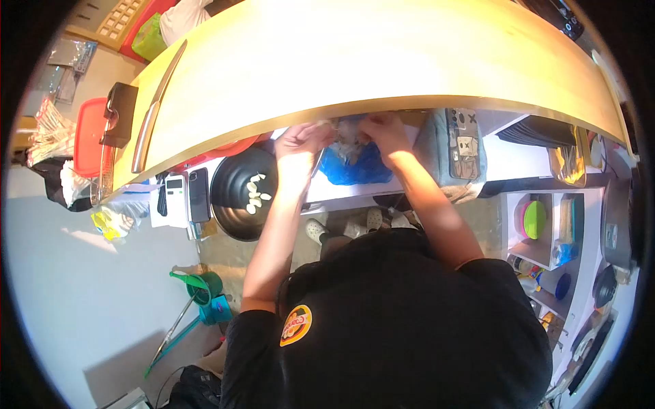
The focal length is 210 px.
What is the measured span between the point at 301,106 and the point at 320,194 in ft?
0.844

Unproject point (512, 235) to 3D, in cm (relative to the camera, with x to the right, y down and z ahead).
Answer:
(131.2, 13.3, 101.1)

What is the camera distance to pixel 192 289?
1.517 meters

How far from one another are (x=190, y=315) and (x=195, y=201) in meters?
1.431

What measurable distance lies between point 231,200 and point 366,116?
359mm

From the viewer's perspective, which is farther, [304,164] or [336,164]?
[336,164]

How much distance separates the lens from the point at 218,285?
1586 millimetres

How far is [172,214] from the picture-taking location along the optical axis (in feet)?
1.762

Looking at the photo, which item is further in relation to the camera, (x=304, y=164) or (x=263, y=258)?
(x=263, y=258)

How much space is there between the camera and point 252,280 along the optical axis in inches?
12.76

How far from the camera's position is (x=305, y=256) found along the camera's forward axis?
1.370 m

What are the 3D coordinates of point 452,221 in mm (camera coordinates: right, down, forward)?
(195, 7, 277)

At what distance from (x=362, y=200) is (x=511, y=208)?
108.9 centimetres

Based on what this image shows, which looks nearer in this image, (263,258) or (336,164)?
(263,258)

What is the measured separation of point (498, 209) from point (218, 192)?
1638mm

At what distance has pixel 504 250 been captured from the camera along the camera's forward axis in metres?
1.076

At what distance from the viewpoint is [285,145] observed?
289 mm

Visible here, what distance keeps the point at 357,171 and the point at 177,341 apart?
5.776 feet

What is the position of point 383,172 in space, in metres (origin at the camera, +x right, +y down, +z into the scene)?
(0.111, -0.084, 0.379)

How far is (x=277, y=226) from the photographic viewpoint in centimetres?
31.5

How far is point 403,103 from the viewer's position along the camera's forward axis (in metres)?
0.202

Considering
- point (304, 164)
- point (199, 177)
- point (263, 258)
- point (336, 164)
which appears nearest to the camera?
point (304, 164)

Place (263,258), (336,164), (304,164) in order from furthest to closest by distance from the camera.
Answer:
(336,164)
(263,258)
(304,164)
